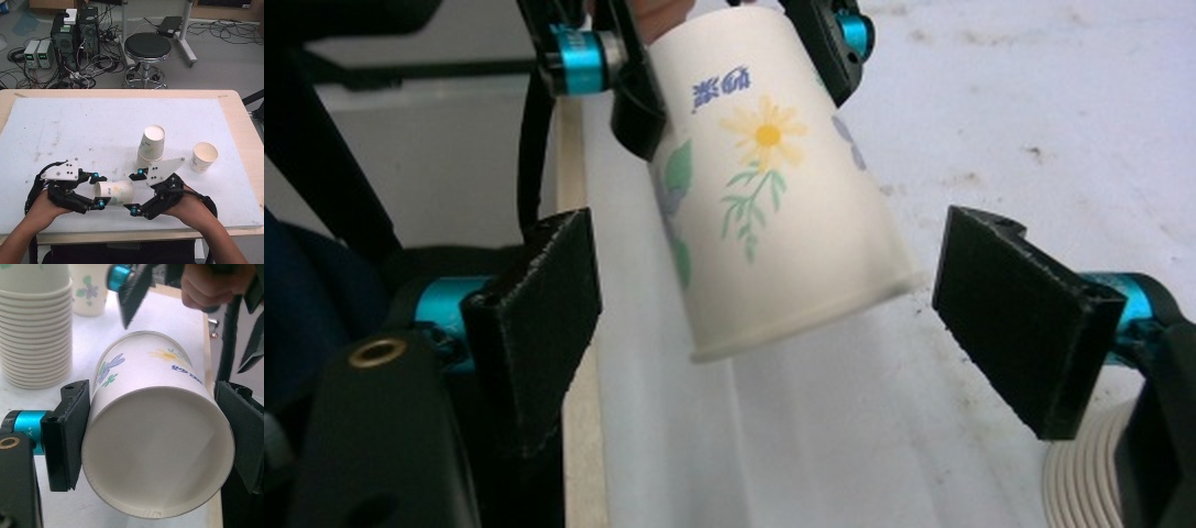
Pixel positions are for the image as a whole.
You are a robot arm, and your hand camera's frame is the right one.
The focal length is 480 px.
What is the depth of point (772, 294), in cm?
11.0
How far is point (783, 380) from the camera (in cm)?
19.7
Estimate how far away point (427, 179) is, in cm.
111.1
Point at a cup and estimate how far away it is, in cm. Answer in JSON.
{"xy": [771, 188], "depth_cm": 11.3}
